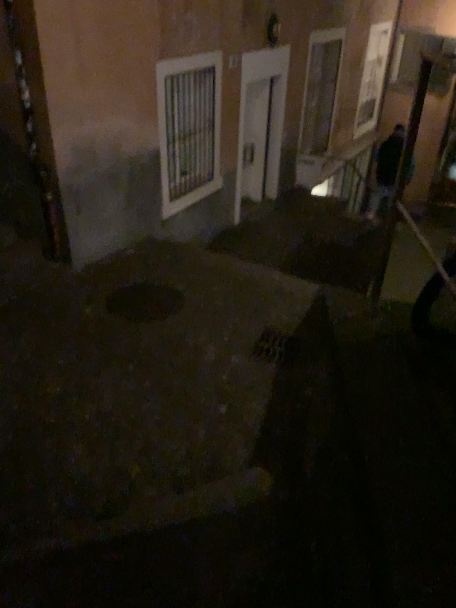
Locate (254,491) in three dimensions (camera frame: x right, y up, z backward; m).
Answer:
(0.14, -1.01, -2.64)

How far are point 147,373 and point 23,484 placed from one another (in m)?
1.23

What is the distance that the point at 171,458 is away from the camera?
10.3 ft

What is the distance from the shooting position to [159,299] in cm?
492

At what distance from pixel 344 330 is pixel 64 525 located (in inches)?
72.1

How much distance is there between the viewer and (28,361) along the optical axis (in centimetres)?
395

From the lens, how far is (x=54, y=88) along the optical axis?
14.8ft

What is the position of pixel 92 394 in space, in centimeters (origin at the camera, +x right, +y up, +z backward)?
(-97, -70, -365)

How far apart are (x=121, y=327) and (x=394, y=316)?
2.94 m

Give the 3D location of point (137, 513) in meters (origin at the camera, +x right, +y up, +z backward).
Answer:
(-0.47, -1.14, -2.69)

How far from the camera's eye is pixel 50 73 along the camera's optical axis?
4410 millimetres

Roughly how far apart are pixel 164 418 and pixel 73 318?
1.55 metres

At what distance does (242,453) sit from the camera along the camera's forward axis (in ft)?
10.4

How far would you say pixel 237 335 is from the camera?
14.5 ft

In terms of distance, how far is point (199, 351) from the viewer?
4.18 metres

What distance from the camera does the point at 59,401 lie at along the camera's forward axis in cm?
356
